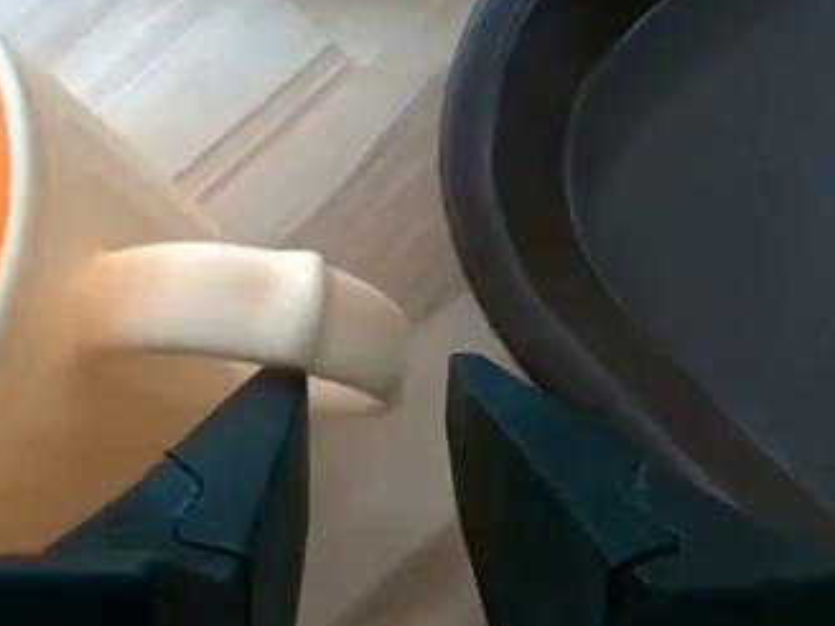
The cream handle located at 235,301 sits 25 mm from the gripper's fingertips.
